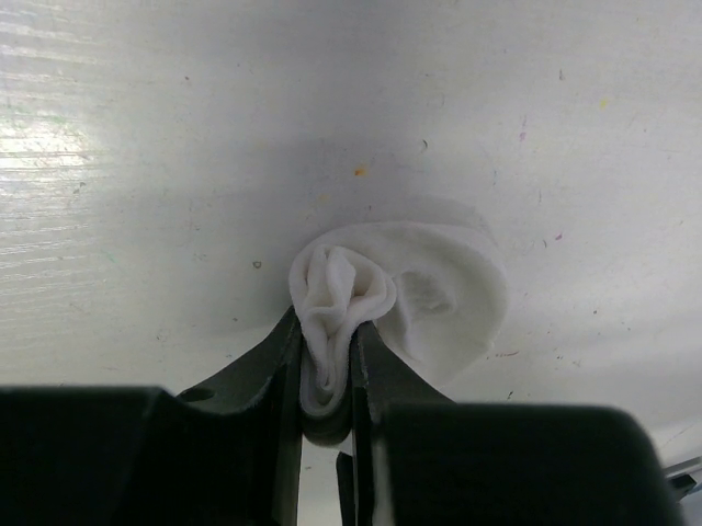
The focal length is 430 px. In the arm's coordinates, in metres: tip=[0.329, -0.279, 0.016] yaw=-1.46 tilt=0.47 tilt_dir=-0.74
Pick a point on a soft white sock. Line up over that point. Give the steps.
Soft white sock: pixel (430, 284)
Where the gripper would land: (325, 303)
Error right in the picture ≈ 0.040 m
Error up in the picture ≈ 0.004 m
Picture right, in the arm's axes = (cos(yaw), sin(yaw)) = (cos(-1.46), sin(-1.46)) = (0.111, -0.994)
Picture up, in the arm's axes = (-sin(yaw), cos(yaw)) = (0.994, 0.111)
Move = error right · picture right + error up · picture up = 0.040 · (0.111, -0.994) + 0.004 · (0.994, 0.111) = (0.008, -0.039) m
Target = tip + move = (0.329, -0.279) + (0.008, -0.039) = (0.337, -0.318) m
Distance to move = √(0.008² + (-0.039)²) = 0.040 m
Already lined up (within 0.02 m)? 0.040 ≥ 0.02, so no
